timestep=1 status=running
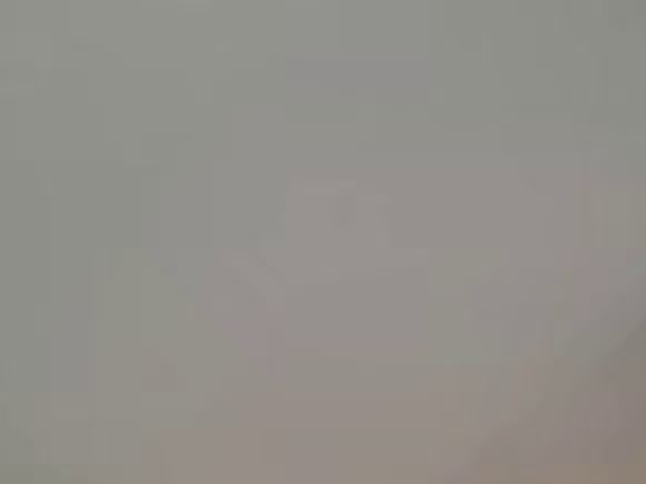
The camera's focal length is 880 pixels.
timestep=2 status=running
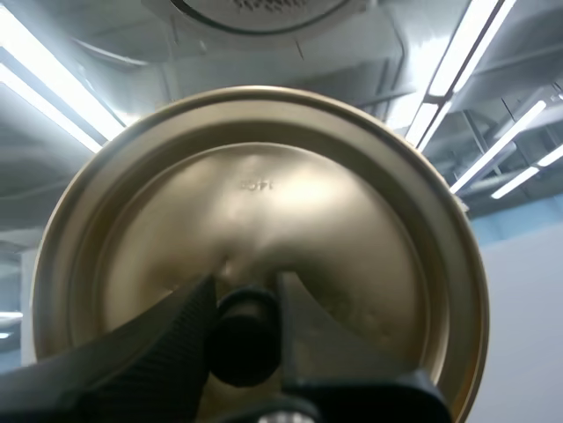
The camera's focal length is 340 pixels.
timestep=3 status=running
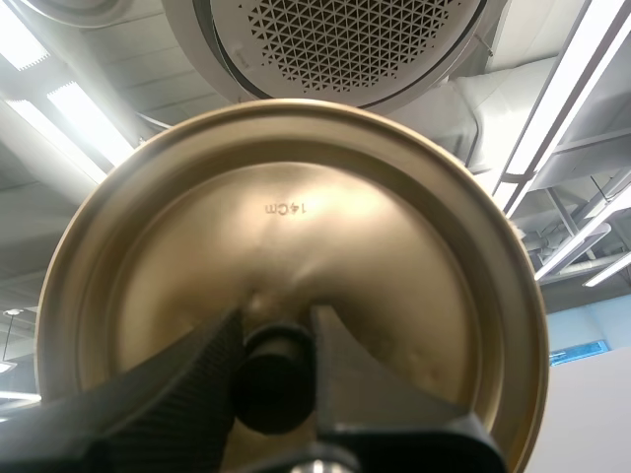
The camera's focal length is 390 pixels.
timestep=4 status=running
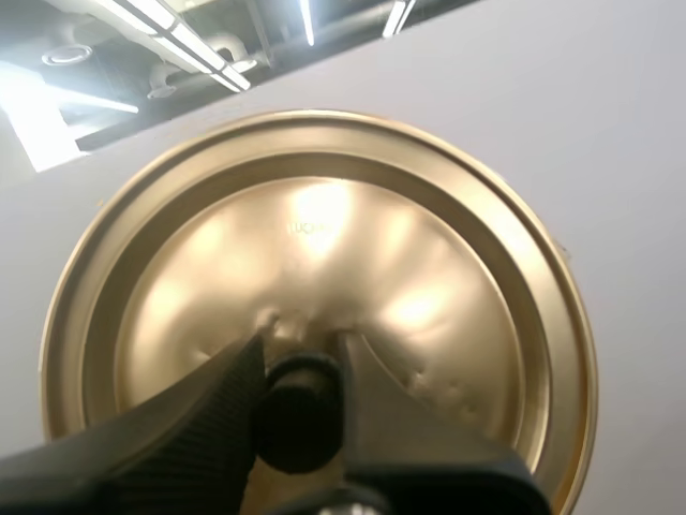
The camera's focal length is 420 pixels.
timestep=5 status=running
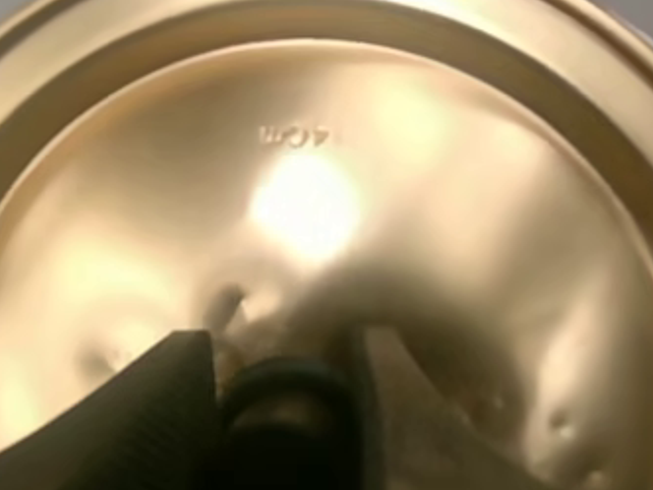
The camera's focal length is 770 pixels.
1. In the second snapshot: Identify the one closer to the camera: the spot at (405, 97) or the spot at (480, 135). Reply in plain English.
Going with the spot at (405, 97).
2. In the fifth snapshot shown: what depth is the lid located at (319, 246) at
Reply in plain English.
Close to 5.4 inches.
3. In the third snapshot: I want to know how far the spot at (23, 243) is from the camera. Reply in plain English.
The camera is 94.4 inches from the spot at (23, 243).
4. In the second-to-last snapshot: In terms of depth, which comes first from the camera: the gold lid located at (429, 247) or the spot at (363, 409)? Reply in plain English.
The nearer one is the spot at (363, 409).
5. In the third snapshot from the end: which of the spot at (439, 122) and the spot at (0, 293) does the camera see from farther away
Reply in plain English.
The spot at (0, 293), by depth.
